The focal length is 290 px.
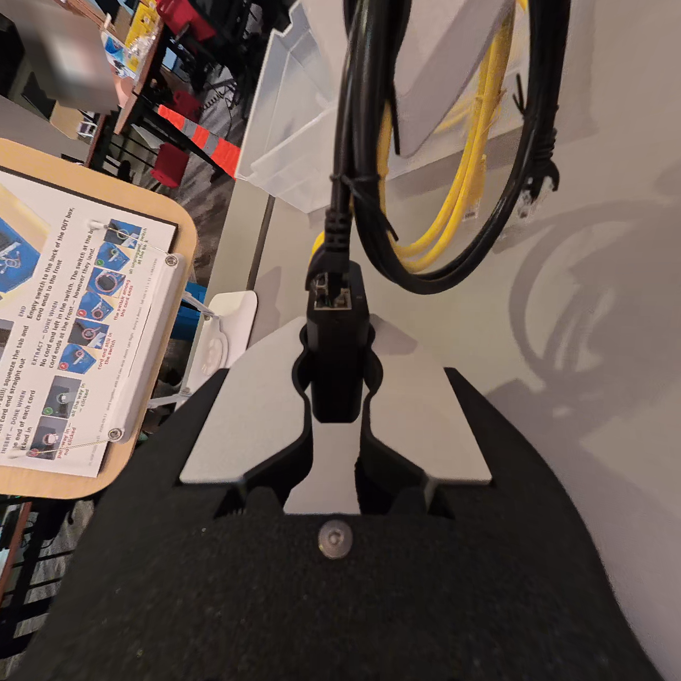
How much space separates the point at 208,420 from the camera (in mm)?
75

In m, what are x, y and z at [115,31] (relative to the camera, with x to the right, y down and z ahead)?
(-2.434, -3.344, 3.091)

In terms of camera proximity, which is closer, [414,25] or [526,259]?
[414,25]

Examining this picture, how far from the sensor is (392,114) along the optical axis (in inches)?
3.15

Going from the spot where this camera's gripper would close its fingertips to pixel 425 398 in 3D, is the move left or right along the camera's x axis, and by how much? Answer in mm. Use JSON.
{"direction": "right", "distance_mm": 26}

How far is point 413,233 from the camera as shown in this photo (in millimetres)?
274

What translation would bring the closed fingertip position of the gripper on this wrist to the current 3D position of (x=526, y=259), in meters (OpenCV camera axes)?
(0.134, -0.048, 0.061)

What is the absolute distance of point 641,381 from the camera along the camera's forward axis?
15.3cm

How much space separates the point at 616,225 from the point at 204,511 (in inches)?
9.89

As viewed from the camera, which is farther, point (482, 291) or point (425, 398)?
point (482, 291)

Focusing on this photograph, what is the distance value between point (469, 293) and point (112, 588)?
23.9cm

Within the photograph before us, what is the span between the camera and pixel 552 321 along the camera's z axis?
185 millimetres

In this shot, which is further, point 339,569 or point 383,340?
point 383,340

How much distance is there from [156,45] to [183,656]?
9.723 ft

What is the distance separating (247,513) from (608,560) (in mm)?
195

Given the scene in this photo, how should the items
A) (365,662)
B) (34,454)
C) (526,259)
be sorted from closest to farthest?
(365,662)
(526,259)
(34,454)

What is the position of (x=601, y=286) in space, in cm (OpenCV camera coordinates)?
(15.8, -3.3, 17.3)

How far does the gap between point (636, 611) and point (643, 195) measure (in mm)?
221

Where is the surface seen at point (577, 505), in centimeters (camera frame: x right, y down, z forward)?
(13.1, 9.1, 15.7)

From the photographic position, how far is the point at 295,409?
79mm

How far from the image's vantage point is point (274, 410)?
0.258 ft

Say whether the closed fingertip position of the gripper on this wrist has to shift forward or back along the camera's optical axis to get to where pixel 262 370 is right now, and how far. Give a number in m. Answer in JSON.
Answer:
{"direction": "back", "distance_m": 0.050}

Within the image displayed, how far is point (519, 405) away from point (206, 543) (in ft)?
0.64

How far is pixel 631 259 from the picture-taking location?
6.56 inches

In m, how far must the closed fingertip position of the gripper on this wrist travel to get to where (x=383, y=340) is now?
0.04

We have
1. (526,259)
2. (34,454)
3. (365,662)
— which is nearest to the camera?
(365,662)

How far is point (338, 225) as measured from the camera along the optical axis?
0.09 metres
